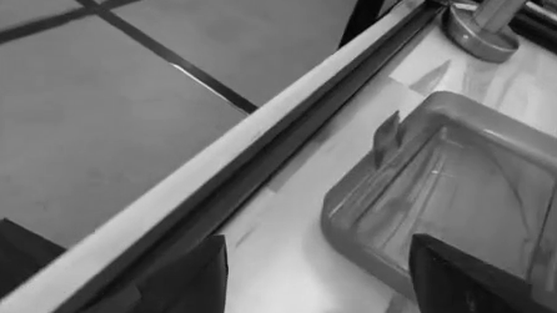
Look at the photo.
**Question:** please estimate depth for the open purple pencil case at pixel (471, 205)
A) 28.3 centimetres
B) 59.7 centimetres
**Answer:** A

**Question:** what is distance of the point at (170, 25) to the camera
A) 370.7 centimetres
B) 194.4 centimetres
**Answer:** B

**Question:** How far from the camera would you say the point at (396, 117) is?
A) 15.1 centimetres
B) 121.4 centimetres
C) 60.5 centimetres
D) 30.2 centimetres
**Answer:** D

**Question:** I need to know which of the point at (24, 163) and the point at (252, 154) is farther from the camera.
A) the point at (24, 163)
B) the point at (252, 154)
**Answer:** A

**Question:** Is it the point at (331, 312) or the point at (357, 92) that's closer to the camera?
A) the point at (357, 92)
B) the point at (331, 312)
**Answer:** B

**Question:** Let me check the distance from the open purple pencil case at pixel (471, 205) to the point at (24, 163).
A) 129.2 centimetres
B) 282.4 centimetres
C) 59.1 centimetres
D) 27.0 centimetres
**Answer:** A

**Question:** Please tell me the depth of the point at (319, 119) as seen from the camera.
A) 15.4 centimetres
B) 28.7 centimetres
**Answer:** B

